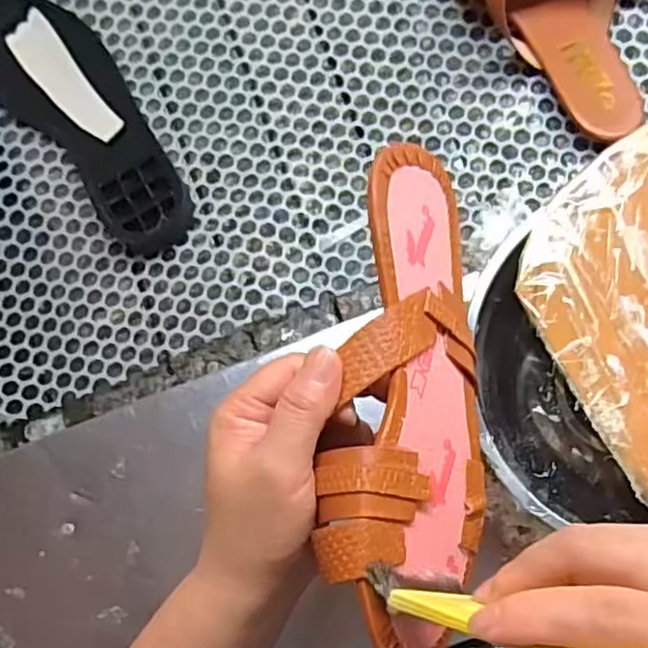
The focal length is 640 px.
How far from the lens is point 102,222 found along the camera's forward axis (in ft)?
1.809

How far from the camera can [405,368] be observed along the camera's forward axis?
0.938ft

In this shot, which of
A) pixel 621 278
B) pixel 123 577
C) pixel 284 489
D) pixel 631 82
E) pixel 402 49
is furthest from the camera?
pixel 402 49

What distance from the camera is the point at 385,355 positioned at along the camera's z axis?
283 millimetres

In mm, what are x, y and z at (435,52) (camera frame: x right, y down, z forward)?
(94, -202, 550)

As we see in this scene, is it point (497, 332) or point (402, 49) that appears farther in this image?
point (402, 49)

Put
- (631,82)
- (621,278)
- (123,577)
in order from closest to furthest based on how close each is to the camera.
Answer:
(621,278) < (123,577) < (631,82)

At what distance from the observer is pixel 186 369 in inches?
20.17

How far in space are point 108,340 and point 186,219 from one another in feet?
0.358

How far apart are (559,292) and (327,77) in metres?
0.288

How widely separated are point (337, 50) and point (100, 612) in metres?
0.459

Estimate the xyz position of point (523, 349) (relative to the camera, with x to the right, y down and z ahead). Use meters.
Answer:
(0.132, 0.018, 0.412)

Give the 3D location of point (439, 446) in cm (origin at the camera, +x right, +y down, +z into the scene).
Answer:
(5.5, 5.8, 29.0)

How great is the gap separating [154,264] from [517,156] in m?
0.286

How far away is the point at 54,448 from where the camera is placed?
0.485 m

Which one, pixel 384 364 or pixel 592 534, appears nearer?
pixel 592 534

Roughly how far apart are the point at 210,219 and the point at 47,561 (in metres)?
0.277

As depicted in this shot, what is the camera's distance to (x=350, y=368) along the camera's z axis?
0.929 ft

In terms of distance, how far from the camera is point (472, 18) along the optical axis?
0.549 metres

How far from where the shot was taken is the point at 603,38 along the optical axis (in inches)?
20.18

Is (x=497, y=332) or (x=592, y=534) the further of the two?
(x=497, y=332)

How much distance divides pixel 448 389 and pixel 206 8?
433mm

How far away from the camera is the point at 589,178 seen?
385 millimetres
